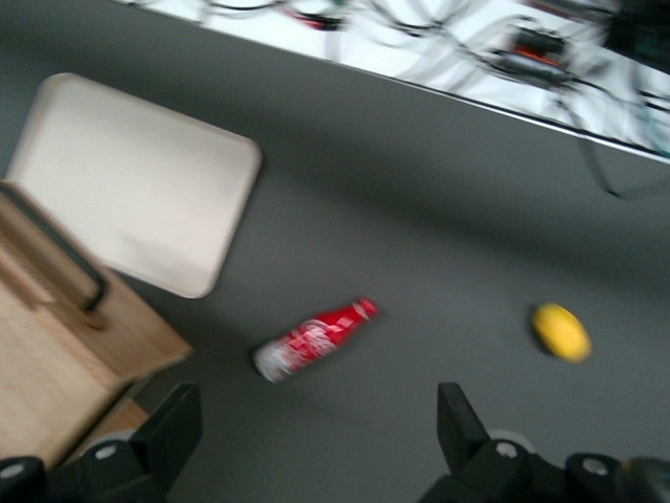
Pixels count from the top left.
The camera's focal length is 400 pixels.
pixel (x=178, y=55) distance from lens = 65.8 centimeters
pixel (x=196, y=463) z-depth = 63.7 centimeters
pixel (x=81, y=157) camera depth = 66.0 centimeters
spatial distance pixel (x=196, y=463) to pixel (x=294, y=92) = 61.4 centimeters
pixel (x=294, y=92) range from camera = 64.7 centimeters
pixel (x=467, y=107) / pixel (x=424, y=196) distance = 15.7 centimeters
pixel (x=25, y=176) depth = 66.3 centimeters
pixel (x=467, y=107) depth estimate = 63.2 centimeters
